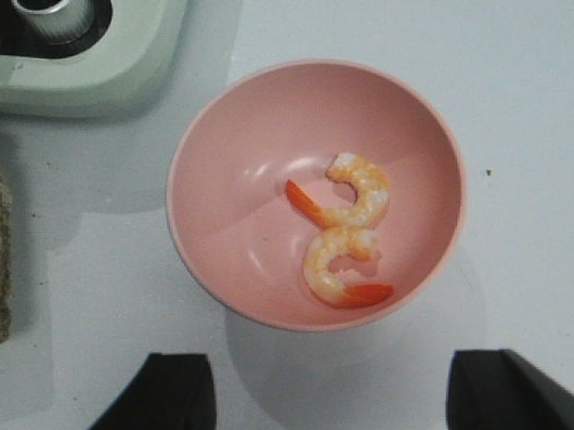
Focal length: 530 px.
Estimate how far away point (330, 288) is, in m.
0.264
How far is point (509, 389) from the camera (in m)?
0.095
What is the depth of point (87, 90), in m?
0.265
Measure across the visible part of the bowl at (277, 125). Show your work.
Real span ≈ 13.1 cm
Edge pixels: (167, 195), (464, 195)
Span in pixels = 464 - 167 = 297 px
